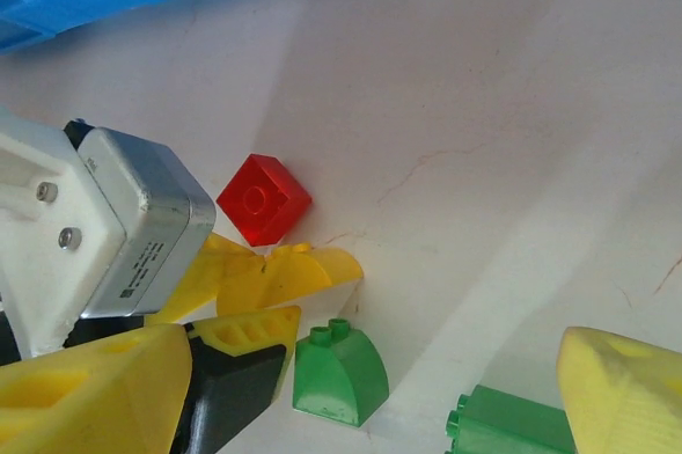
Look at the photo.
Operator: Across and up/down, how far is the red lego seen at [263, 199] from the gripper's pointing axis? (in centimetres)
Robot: Go 5.1 cm to the left and 2.8 cm down.
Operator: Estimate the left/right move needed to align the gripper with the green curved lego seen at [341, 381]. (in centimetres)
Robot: Around 1.3 cm to the left.
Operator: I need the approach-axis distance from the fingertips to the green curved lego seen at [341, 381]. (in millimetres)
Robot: 58 mm forward.
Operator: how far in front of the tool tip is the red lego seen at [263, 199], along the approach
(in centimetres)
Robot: 11.6 cm in the pointing direction.
